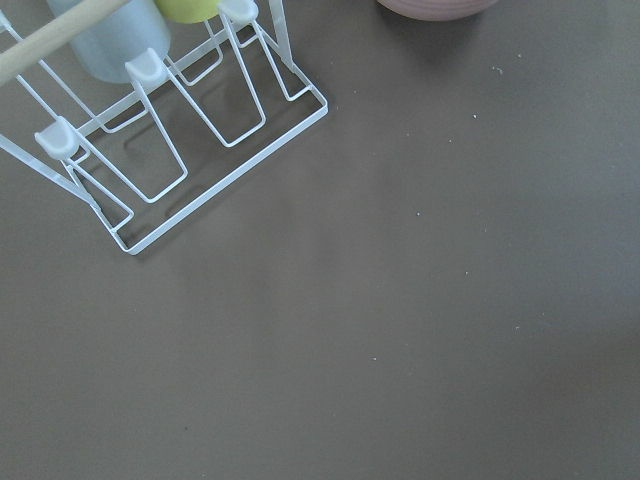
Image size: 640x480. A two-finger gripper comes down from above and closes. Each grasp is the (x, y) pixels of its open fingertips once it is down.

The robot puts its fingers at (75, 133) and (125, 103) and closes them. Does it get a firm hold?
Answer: No

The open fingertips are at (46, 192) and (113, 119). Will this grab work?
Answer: Yes

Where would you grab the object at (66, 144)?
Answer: [[54, 178], [108, 135]]

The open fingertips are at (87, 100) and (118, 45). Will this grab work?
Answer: No

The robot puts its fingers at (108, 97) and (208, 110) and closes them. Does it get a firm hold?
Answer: Yes

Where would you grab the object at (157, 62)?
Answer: [[139, 116], [166, 59]]

